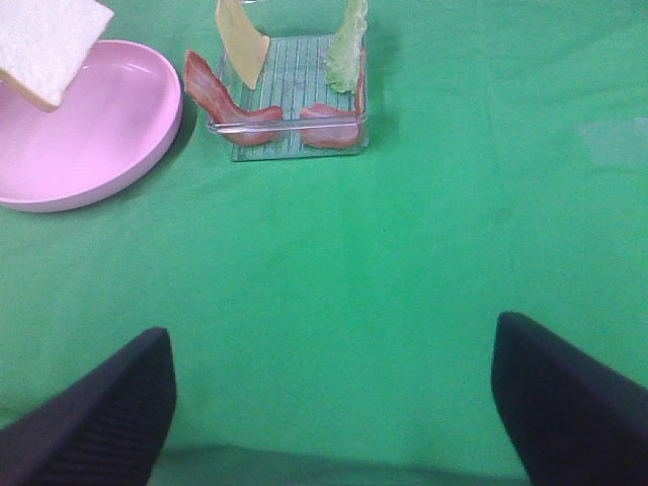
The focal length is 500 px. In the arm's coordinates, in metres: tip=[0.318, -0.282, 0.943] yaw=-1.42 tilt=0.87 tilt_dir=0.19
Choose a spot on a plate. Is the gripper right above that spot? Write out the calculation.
Plate: at (92, 133)
Where the gripper would land: (333, 448)
Error right in the image ≈ -0.221 m
Error up in the image ≈ 0.276 m
Image right, in the arm's axes = (cos(yaw), sin(yaw)) = (cos(-1.42), sin(-1.42)) = (0.150, -0.989)
Image up, in the arm's axes = (-sin(yaw), cos(yaw)) = (0.989, 0.150)
Move = error right * image right + error up * image up = -0.221 * (0.150, -0.989) + 0.276 * (0.989, 0.150) = (0.240, 0.260) m
Target = tip + move = (0.318, -0.282) + (0.240, 0.260) = (0.558, -0.022) m
Length of the move = sqrt(0.240^2 + 0.260^2) = 0.354 m
Lined up (within 0.02 m)? 0.354 >= 0.02, so no
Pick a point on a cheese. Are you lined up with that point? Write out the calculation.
Cheese: at (241, 42)
Where the gripper would land: (333, 448)
Error right in the image ≈ -0.083 m
Error up in the image ≈ 0.361 m
Image right, in the arm's axes = (cos(yaw), sin(yaw)) = (cos(-1.42), sin(-1.42)) = (0.150, -0.989)
Image up, in the arm's axes = (-sin(yaw), cos(yaw)) = (0.989, 0.150)
Move = error right * image right + error up * image up = -0.083 * (0.150, -0.989) + 0.361 * (0.989, 0.150) = (0.345, 0.136) m
Target = tip + move = (0.318, -0.282) + (0.345, 0.136) = (0.663, -0.146) m
Length of the move = sqrt(0.345^2 + 0.136^2) = 0.371 m
Lined up (within 0.02 m)? 0.371 >= 0.02, so no
